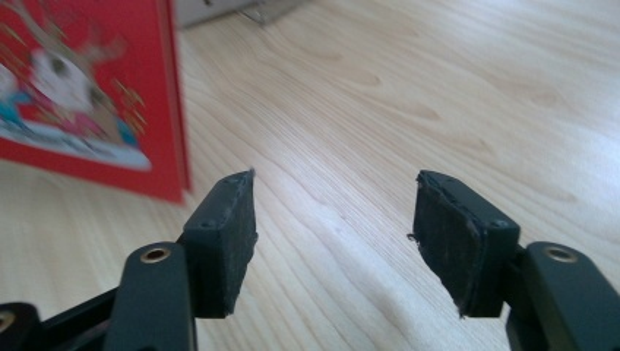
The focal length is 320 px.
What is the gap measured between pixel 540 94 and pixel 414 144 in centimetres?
9.3

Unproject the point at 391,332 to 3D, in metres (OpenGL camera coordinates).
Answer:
(0.035, -0.068, -0.137)

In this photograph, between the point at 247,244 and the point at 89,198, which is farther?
the point at 89,198

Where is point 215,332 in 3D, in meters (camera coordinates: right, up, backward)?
(-0.043, -0.072, -0.145)

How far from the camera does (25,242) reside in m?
0.186

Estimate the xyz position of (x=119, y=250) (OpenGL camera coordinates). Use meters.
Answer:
(-0.105, -0.042, -0.175)

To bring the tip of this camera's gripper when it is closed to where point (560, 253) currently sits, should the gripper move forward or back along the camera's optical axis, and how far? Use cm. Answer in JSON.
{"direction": "back", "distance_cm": 5.6}

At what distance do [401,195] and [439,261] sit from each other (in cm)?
9.6

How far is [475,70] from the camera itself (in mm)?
224

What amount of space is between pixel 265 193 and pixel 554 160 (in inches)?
6.45

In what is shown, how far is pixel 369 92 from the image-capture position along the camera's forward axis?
0.732ft

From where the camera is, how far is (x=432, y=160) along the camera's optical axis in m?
0.185

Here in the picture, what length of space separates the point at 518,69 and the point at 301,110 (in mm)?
153

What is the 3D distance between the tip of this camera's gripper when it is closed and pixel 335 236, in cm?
5.9

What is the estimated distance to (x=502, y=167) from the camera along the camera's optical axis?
17.7 cm

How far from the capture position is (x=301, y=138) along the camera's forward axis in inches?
8.14

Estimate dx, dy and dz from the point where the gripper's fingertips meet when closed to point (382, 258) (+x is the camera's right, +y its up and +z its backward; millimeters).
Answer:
(27, -34, -44)

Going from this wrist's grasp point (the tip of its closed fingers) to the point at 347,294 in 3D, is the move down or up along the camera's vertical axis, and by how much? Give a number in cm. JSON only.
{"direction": "down", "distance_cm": 4.9}

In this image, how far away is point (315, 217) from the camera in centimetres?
17.3

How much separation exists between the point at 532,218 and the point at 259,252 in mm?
139

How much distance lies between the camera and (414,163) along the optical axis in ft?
0.608

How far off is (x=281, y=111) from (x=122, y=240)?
0.126m

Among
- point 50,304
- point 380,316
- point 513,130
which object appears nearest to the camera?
point 380,316

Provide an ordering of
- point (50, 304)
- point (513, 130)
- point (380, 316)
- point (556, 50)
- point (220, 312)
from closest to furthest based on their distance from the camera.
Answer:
point (220, 312), point (380, 316), point (50, 304), point (513, 130), point (556, 50)

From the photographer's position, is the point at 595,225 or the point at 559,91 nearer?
the point at 595,225

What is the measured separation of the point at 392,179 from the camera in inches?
7.13
